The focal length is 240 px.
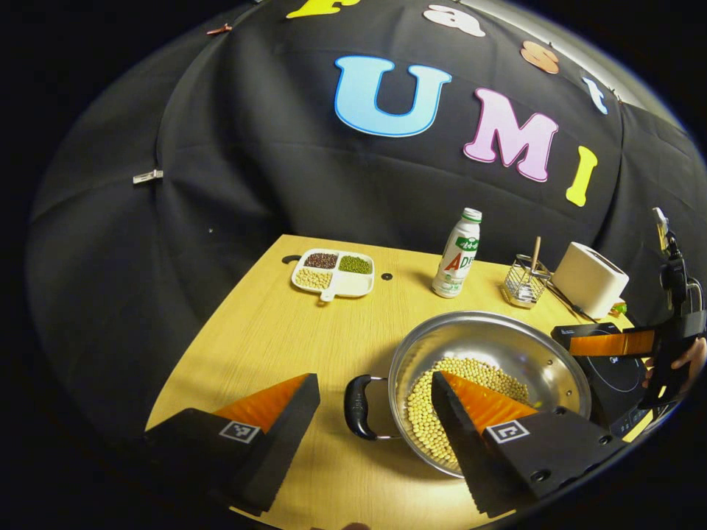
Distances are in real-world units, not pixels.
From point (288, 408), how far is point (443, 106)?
0.756 meters

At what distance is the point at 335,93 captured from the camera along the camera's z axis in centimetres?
46.3

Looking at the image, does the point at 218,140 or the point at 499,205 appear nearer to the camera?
the point at 218,140

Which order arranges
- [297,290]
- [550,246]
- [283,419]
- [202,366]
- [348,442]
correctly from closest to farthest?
[283,419] → [348,442] → [202,366] → [297,290] → [550,246]

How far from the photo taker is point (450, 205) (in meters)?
0.614

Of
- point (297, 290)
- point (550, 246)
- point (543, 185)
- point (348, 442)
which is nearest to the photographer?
point (348, 442)

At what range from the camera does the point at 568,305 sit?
45.4 cm

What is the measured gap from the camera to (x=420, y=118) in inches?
19.67

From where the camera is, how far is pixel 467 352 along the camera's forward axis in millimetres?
293

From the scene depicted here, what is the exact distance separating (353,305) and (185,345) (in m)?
0.557

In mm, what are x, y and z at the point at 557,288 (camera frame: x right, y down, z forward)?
(635, 84, 532)

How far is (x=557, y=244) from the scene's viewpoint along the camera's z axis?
2.162 feet

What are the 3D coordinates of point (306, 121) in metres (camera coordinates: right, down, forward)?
(-0.130, -0.417, 0.494)

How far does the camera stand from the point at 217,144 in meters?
0.486

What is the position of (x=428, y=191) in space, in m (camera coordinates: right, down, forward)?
(0.205, -0.232, 0.599)

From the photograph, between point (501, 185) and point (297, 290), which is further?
point (501, 185)

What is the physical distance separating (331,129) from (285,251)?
377 millimetres

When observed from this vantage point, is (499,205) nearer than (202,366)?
No

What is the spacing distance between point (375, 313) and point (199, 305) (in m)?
0.582

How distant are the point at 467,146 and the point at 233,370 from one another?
2.551 ft

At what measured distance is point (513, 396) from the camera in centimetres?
22.0

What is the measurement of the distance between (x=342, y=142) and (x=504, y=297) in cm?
60.2

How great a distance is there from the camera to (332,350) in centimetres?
31.7
